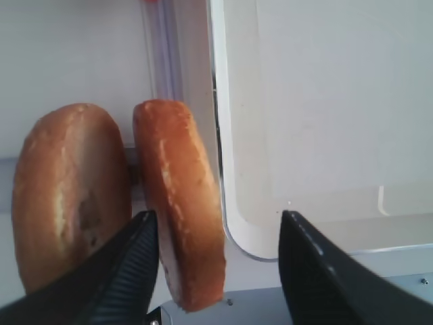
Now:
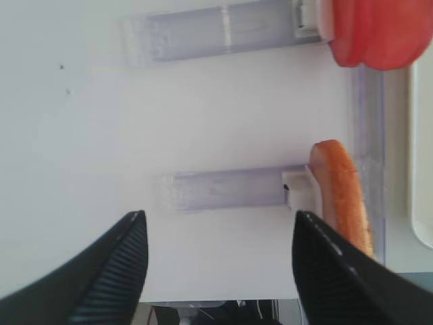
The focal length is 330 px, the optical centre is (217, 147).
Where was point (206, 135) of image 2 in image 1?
out of view
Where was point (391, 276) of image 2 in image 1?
on the gripper
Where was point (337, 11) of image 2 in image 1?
out of view
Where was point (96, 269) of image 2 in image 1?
on the gripper
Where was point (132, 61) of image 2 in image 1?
out of view
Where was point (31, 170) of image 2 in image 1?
out of view
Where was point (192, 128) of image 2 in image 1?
out of view
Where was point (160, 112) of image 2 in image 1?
out of view
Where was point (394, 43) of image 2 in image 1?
out of view
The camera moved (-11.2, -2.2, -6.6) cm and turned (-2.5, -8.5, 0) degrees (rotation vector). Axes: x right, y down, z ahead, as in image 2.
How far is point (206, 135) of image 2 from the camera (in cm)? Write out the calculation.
Same point in image 1: out of view, so can't triangulate
Depth by eye ≈ 27.5 cm
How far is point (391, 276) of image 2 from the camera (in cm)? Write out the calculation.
Same point in image 1: it moves with the camera, so can't triangulate
Depth by eye ≈ 7.7 cm
